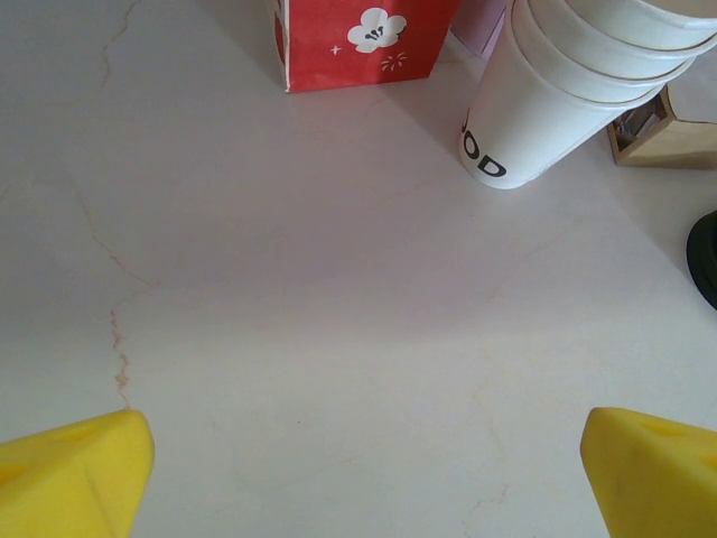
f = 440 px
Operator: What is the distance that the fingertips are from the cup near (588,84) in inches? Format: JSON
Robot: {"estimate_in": 7.3}
